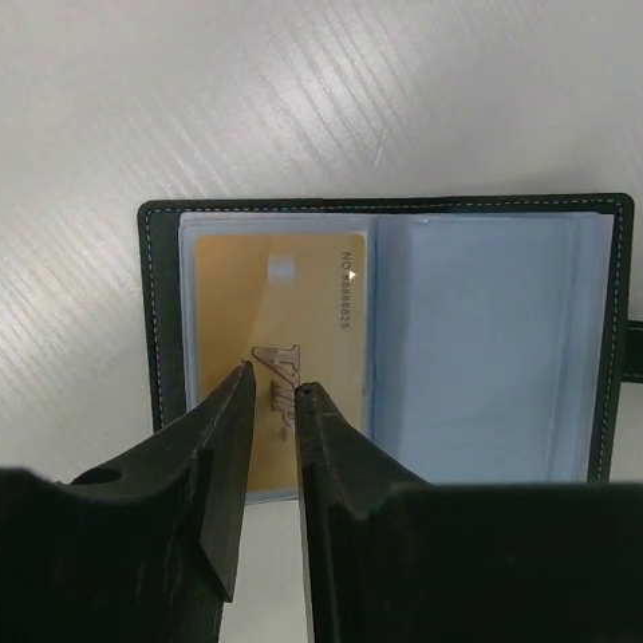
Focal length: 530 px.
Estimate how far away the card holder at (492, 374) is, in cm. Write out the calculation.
Real size ~ 16.6 cm
Edges: (149, 345), (625, 337)
Size in the image = sqrt((625 - 149)**2 + (345 - 337)**2) = 476 px
Depth = focal length * real size / size in the image = 530 * 16.6 / 476 = 18.5 cm
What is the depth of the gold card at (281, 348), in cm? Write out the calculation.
Real size ~ 8.6 cm
Edges: (281, 235), (281, 489)
Size in the image = 489 - 235 = 254 px
Depth = focal length * real size / size in the image = 530 * 8.6 / 254 = 17.9 cm
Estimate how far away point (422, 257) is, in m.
0.172
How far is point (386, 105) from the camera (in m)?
0.170
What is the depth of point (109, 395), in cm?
17.6
